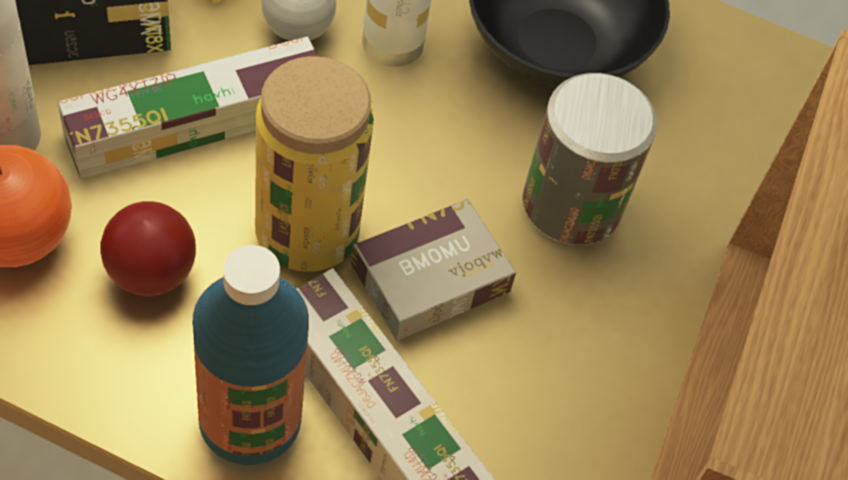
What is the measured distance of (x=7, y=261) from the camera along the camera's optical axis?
0.91m

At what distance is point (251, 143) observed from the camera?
1026 mm

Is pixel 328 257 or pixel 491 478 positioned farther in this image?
pixel 328 257

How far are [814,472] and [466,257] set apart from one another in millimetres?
343

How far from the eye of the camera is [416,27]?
3.438 ft

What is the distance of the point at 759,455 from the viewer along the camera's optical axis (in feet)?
2.21

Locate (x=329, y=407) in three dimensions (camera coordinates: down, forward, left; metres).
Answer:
(0.109, 0.918, 0.062)

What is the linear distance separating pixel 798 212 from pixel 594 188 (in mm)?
209

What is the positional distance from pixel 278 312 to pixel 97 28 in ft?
1.16

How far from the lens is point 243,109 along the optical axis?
3.293 ft

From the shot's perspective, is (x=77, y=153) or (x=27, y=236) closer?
(x=27, y=236)

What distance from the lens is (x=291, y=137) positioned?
2.779ft

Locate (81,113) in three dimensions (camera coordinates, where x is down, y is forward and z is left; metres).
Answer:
(-0.088, 0.975, 0.237)

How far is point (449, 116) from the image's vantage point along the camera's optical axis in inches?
41.69

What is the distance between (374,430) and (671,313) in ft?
0.81

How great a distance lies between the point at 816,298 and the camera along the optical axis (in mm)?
725
